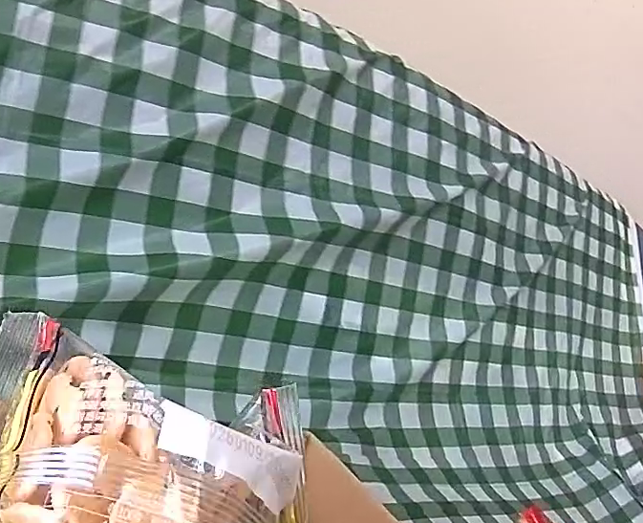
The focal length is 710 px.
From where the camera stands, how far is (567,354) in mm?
1139

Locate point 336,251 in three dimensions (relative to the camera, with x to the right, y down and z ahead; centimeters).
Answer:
(1.7, -1.1, 77.3)

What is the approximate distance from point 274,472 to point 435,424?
30.70 inches

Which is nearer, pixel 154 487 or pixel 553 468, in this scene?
pixel 154 487

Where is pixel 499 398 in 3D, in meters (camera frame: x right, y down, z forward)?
(0.262, 0.186, 0.994)

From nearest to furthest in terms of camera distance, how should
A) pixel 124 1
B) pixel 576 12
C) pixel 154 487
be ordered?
pixel 154 487
pixel 124 1
pixel 576 12

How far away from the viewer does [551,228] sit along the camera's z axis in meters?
1.115

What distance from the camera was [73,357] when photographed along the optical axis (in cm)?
14.8

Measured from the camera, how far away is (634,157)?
153.9 cm

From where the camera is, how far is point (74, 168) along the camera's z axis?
0.562 metres

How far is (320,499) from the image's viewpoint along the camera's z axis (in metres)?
0.446

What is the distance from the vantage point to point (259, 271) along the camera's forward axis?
2.297 ft

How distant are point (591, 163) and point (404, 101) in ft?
2.387

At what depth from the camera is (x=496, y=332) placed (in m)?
1.005

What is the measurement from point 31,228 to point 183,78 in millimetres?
203

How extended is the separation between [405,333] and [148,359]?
0.348m

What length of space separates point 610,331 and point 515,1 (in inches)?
23.56

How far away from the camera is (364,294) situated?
0.821 meters

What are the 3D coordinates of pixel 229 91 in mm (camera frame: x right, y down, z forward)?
(-83, -165, 672)

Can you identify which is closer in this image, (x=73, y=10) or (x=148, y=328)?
(x=73, y=10)

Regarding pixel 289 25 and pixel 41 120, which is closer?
pixel 41 120

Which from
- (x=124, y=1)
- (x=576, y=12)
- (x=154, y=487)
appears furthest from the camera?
(x=576, y=12)

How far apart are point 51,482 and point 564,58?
4.286ft
